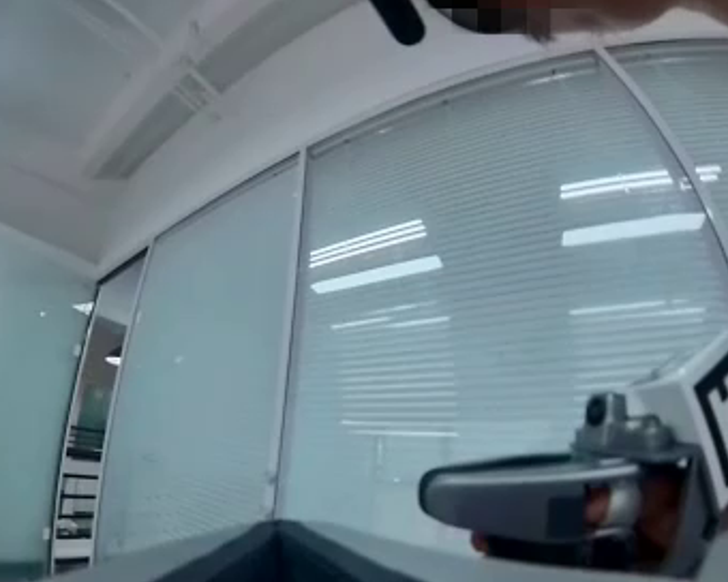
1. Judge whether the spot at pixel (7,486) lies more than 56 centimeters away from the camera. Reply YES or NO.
YES
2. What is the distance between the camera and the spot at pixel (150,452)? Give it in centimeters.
The depth is 96.1 centimeters.
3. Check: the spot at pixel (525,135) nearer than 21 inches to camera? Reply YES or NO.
NO
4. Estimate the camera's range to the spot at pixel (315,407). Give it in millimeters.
Roughly 800 millimeters.
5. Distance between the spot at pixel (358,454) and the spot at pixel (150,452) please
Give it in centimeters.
Close to 88.2 centimeters.
